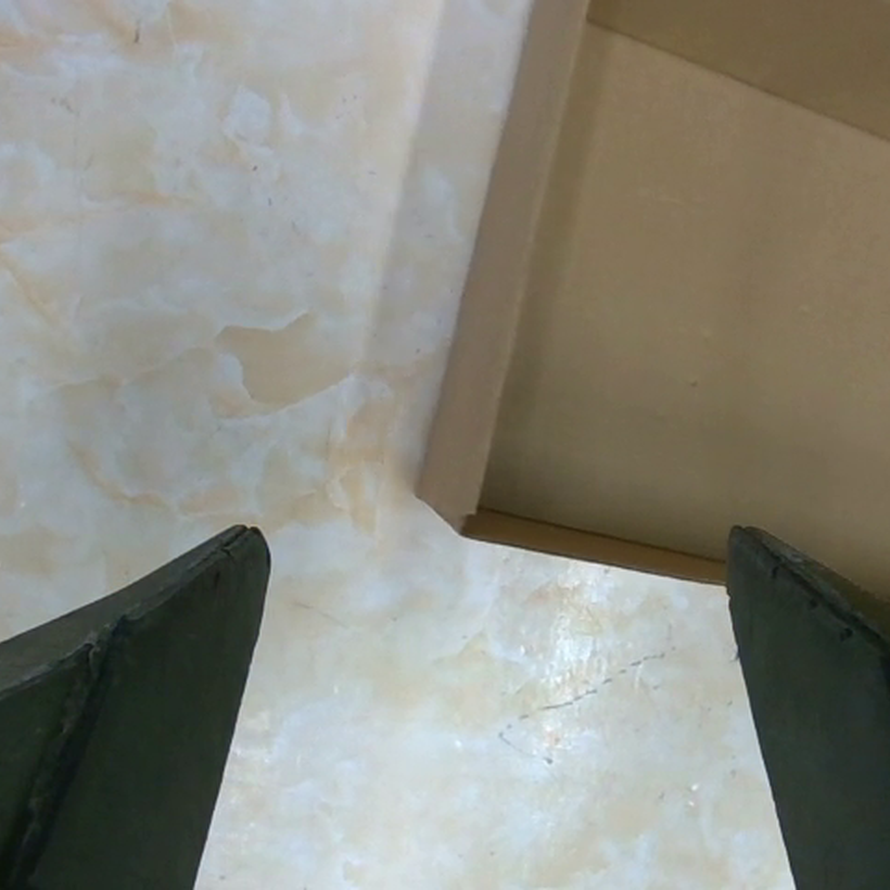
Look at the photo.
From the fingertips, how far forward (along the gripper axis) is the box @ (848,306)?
I'd say 0.163 m.
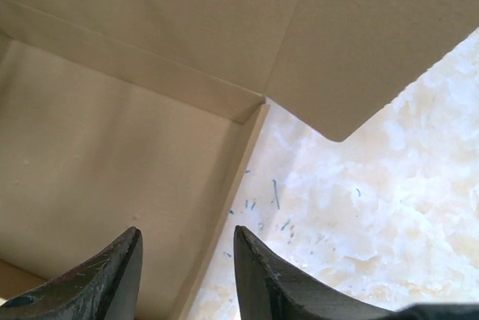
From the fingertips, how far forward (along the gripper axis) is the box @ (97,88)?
I'd say 0.175 m.
